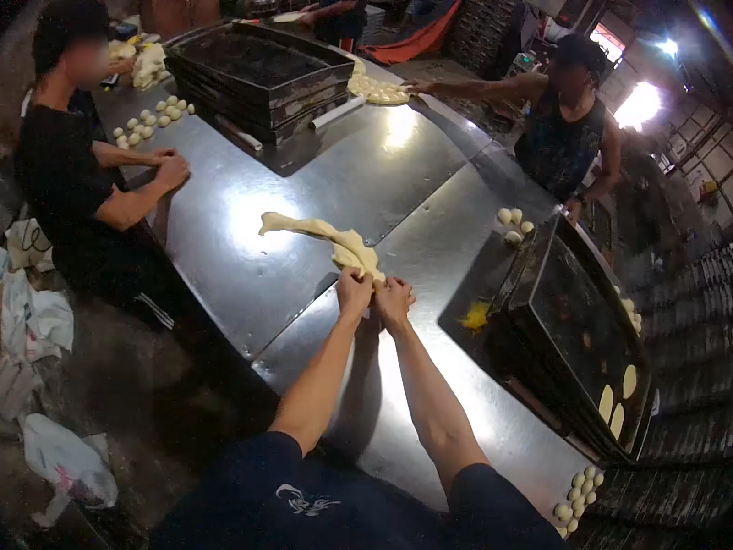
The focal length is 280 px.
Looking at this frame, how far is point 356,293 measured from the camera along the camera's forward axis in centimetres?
54.2

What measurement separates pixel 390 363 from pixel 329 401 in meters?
0.22

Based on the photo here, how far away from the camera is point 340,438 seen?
540mm

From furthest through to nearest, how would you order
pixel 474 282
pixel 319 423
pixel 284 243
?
1. pixel 474 282
2. pixel 284 243
3. pixel 319 423

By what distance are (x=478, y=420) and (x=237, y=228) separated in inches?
30.58

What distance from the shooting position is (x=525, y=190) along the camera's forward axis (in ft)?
2.95

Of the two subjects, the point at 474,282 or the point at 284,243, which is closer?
the point at 284,243

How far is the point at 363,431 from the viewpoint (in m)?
0.54

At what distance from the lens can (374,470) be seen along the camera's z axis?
19.86 inches

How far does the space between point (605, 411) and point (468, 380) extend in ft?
1.77

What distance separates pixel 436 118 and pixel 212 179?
0.87 metres

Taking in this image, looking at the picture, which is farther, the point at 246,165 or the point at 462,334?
the point at 246,165

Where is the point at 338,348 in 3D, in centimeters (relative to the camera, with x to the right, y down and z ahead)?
(-4.7, 12.1, 45.5)

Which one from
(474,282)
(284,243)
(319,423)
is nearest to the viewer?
(319,423)

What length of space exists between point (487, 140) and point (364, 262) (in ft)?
2.65

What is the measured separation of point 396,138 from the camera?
0.89 meters

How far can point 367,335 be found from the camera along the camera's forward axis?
2.032 ft

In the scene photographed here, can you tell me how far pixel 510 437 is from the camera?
589mm

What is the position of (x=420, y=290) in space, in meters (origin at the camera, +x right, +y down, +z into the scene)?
(0.133, 0.037, 0.682)

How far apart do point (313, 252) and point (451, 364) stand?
431mm

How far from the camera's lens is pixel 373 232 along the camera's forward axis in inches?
28.58

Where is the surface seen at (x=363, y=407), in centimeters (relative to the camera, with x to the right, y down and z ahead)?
(-0.5, 28.6, 56.2)
